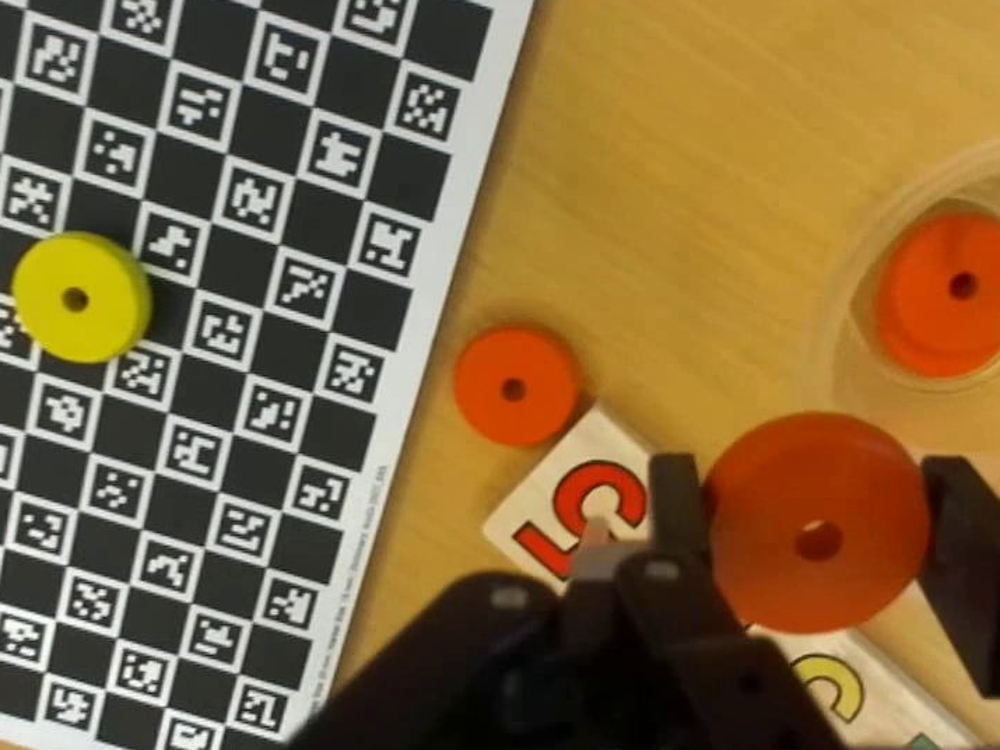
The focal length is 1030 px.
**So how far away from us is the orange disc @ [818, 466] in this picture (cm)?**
15.3 centimetres

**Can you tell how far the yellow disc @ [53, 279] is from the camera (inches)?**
11.2 inches

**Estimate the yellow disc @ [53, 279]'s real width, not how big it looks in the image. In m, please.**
0.038 metres

